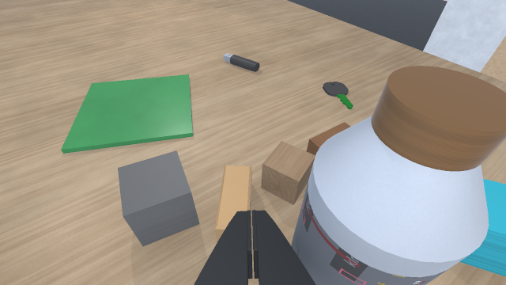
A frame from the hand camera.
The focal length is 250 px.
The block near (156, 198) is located 2.1 inches from the end effector's fingertips.
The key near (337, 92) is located 7.7 inches from the end effector's fingertips.
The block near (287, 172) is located 1.7 inches from the end effector's fingertips.
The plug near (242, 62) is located 8.9 inches from the end effector's fingertips.
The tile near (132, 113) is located 6.7 inches from the end effector's fingertips.
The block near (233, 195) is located 1.0 inches from the end effector's fingertips.
